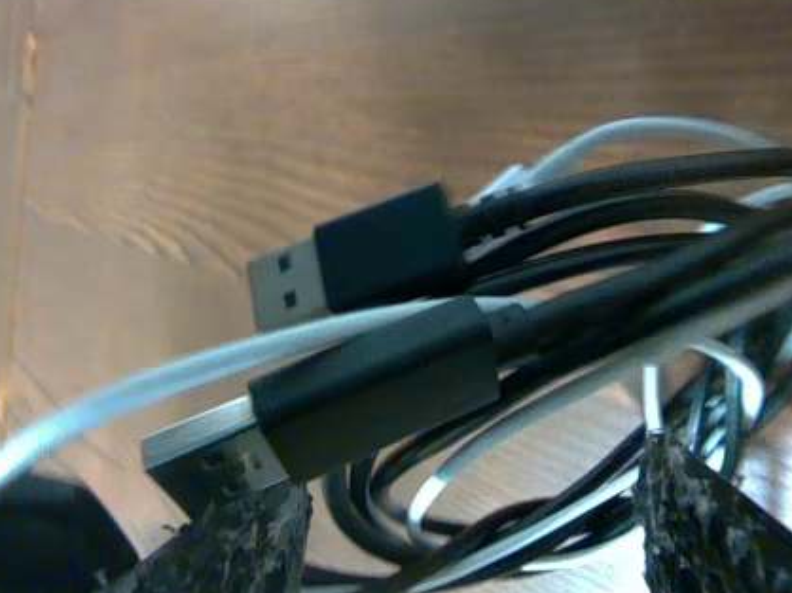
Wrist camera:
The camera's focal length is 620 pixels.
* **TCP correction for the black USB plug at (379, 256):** Left 0.4 inches; up 1.4 inches.
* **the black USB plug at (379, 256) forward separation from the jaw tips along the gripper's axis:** 0.5 inches.
